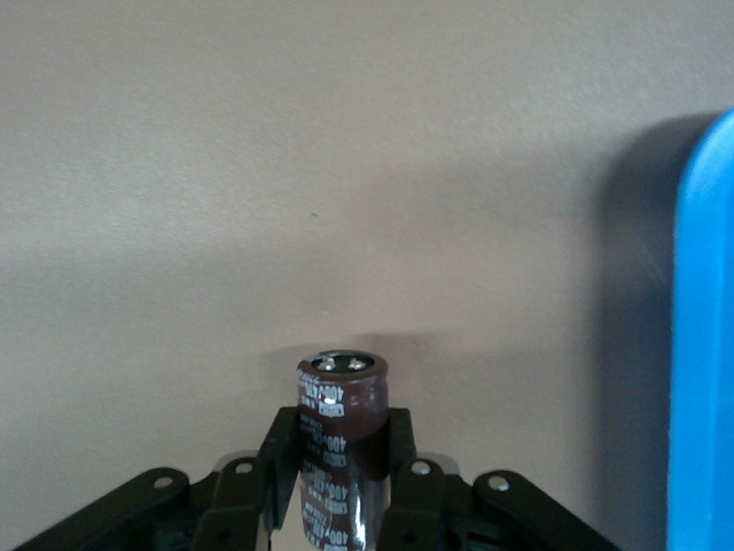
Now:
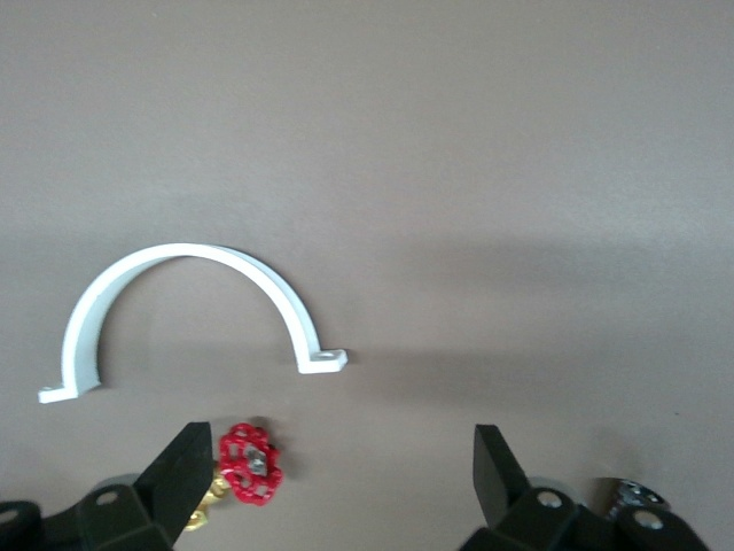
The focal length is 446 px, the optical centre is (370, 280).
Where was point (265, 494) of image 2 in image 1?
out of view
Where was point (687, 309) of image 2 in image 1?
[278, 20]
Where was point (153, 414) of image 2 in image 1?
out of view
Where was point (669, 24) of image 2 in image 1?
out of view
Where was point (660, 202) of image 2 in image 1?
out of view
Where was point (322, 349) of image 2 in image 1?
out of view
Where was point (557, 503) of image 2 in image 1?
on the gripper
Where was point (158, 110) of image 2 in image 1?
out of view
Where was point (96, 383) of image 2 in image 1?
out of view
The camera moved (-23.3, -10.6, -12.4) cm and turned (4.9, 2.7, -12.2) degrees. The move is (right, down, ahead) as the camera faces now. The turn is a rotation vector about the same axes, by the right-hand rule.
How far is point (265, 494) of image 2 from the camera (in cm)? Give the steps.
Same point in image 1: out of view, so can't triangulate
Depth ≈ 27.8 cm
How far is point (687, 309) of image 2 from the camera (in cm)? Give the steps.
Same point in image 1: (278, 20)
Lens distortion: small
With the camera's turn undone = (278, 20) rotated by (-4.9, -2.7, 12.2) degrees = (312, 52)
Disparity in x = 312 - 687 = -375 px
Pixels from centre = 312 - 370 = -58 px
Depth = (focal length * move right - pixels from centre * move ahead) / disparity = (446 * (-23.3) - (-58) * (-12.4)) / (-375) = (-10391.8 - 719.2) / (-375) = -11111 / (-375) = 29.6 cm
